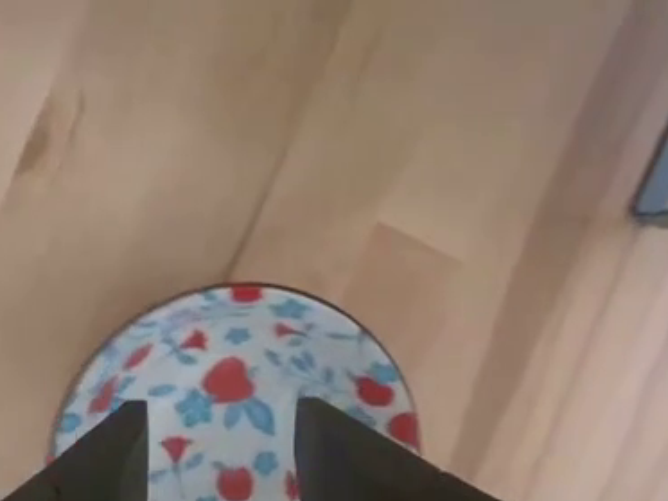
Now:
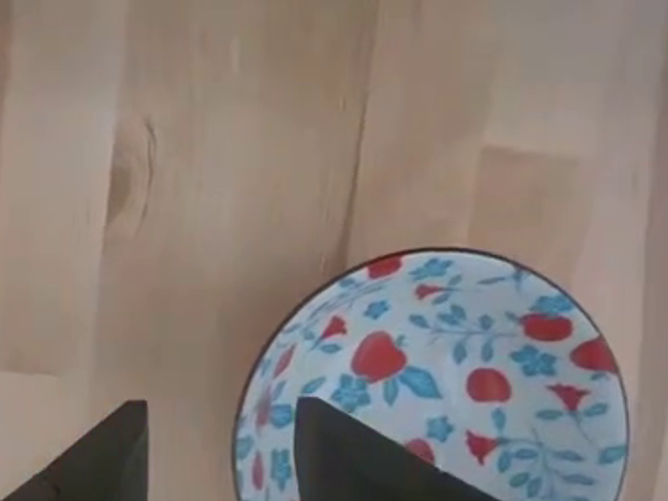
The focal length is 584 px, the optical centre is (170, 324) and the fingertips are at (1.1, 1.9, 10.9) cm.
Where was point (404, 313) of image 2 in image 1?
[261, 346]
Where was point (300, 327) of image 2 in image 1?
[158, 326]
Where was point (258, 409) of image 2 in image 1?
[95, 393]
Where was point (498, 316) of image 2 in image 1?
[339, 372]
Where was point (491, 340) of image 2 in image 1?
[330, 393]
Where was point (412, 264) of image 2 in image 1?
[272, 299]
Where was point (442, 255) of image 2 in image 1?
[300, 299]
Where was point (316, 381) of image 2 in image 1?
[166, 387]
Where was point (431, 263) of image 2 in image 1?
[290, 303]
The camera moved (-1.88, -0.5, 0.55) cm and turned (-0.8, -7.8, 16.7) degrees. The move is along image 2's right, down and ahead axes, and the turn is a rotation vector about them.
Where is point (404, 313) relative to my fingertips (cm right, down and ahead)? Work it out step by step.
Same point in image 1: (261, 346)
Lens distortion: small
Without the rotation = (261, 346) rotated by (0.8, 7.8, -16.7) degrees = (345, 299)
Disparity in x = 345 - 404 = -59 px
Pixels from centre = 345 - 170 = 175 px
Depth = (focal length * move right - pixels from centre * move ahead) / disparity = (584 * (-1.88) - 175 * 0.55) / (-59) = (-1097.92 - 96.25) / (-59) = -1194.17 / (-59) = 20.2 cm
Right of the camera = (x - centre x) * depth / focal length = (404 - 170) * 20.2 / 584 = 8.1 cm
Down from the camera = (y - centre y) * depth / focal length = (313 - 324) * 20.2 / 584 = -0.4 cm
Offset = (right, down, depth) - fingertips = (8.1, -0.4, 20.2) - (1.1, 1.9, 10.9) = (7.0, -2.3, 9.3) cm
Between the fingers? no
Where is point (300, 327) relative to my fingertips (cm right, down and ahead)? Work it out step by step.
Same point in image 1: (158, 326)
Lens distortion: small
Without the rotation = (158, 326) rotated by (0.8, 7.8, -16.7) degrees = (237, 310)
Disparity in x = 237 - 300 = -63 px
Pixels from centre = 237 - 170 = 67 px
Depth = (focal length * move right - pixels from centre * move ahead) / disparity = (584 * (-1.88) - 67 * 0.55) / (-63) = (-1097.92 - 36.85) / (-63) = -1134.77 / (-63) = 18.0 cm
Right of the camera = (x - centre x) * depth / focal length = (300 - 170) * 18.0 / 584 = 4.0 cm
Down from the camera = (y - centre y) * depth / focal length = (327 - 324) * 18.0 / 584 = 0.1 cm
Offset = (right, down, depth) - fingertips = (4.0, 0.1, 18.0) - (1.1, 1.9, 10.9) = (2.9, -1.8, 7.1) cm
Between the fingers? no
